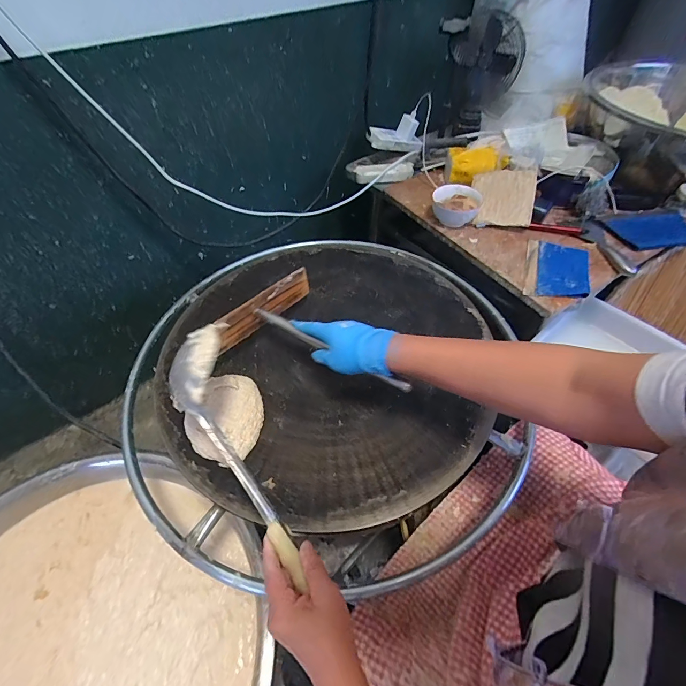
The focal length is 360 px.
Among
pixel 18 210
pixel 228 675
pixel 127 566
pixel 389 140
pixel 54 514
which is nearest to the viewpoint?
pixel 228 675

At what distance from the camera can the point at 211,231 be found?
107.9 cm

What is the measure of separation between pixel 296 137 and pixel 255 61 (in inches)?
9.56

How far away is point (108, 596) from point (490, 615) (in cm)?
60.2

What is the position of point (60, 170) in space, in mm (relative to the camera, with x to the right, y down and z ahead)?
(-599, -366, 766)

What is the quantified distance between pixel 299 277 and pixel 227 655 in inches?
24.14

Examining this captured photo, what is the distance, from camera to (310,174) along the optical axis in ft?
3.933

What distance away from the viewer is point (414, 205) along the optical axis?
0.968 m

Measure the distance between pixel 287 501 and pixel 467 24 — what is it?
124.7cm

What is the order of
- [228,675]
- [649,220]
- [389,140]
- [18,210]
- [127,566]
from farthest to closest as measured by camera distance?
[389,140] → [649,220] → [18,210] → [127,566] → [228,675]

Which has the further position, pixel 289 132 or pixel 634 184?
pixel 289 132

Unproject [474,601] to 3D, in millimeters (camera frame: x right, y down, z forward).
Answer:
(183, 358, 500)

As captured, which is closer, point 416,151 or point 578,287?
point 578,287

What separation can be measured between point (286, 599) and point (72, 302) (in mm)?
974

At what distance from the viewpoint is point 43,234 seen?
0.816 metres

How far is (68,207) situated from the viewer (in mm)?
816

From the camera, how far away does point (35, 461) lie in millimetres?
1117

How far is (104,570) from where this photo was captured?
0.620 meters

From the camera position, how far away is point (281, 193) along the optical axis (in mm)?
1182

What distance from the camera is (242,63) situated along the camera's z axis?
872 millimetres

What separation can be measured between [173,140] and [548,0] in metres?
1.098

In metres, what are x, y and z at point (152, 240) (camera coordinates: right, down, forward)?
(-0.532, -0.287, 1.010)

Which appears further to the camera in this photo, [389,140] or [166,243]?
[389,140]
